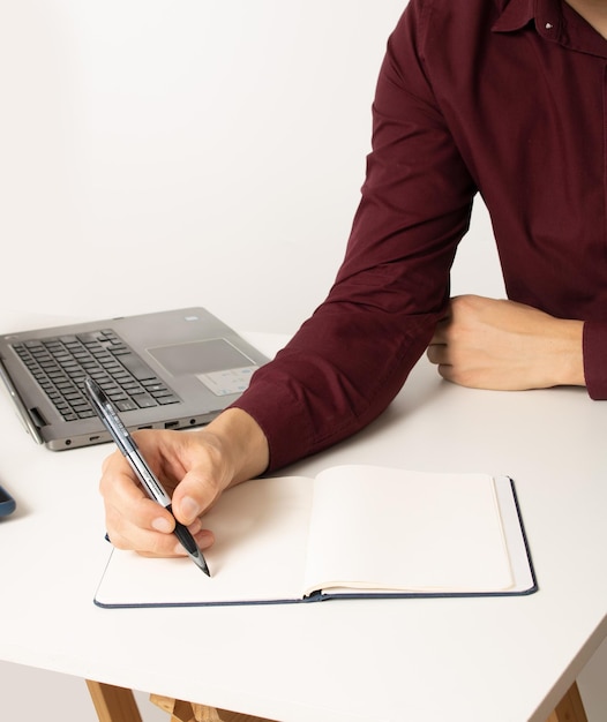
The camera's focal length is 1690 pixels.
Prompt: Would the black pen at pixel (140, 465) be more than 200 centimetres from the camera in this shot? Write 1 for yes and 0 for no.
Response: 0

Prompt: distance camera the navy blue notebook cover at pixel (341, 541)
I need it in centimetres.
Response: About 101.8 centimetres from the camera.

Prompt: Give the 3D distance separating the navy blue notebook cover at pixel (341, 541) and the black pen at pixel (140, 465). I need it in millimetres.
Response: Best guess: 134 millimetres.

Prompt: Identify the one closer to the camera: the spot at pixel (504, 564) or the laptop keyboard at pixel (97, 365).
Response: The spot at pixel (504, 564) sits closer.

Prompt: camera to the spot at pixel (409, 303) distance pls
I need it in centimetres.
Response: 132.7 centimetres or so.

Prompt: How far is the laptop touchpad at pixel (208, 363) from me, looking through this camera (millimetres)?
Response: The depth is 1357 millimetres.

